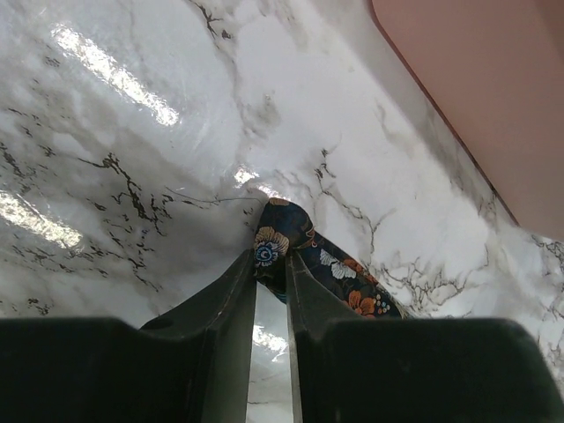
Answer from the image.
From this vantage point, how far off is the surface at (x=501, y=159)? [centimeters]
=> roughly 18.8 cm
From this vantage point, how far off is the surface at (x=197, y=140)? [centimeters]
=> roughly 13.9 cm
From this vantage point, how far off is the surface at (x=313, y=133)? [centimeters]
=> roughly 16.1 cm
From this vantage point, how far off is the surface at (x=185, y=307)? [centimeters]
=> roughly 8.6 cm
